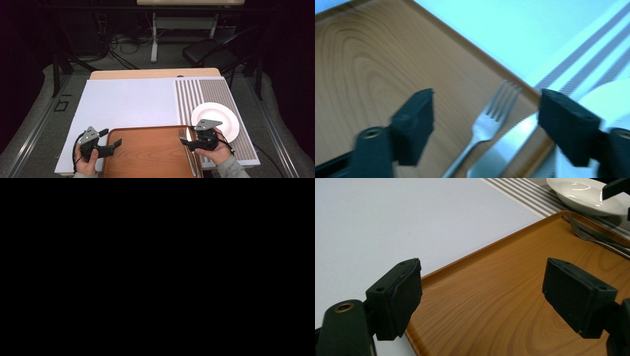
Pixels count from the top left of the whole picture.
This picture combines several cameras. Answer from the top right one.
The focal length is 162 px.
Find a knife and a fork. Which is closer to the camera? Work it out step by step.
Knife: at (504, 147), depth ~ 14.6 cm
Fork: at (493, 114), depth ~ 16.7 cm
Comparison: 14.6 < 16.7
Closer to the camera: knife
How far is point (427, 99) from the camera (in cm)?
8.4
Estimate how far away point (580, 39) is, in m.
0.232
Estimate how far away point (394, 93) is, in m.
0.188
